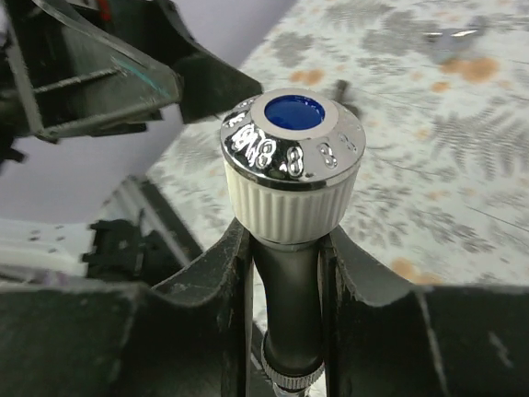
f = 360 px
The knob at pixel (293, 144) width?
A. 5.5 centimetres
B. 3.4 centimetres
B
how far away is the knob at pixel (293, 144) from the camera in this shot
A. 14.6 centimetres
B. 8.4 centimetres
B
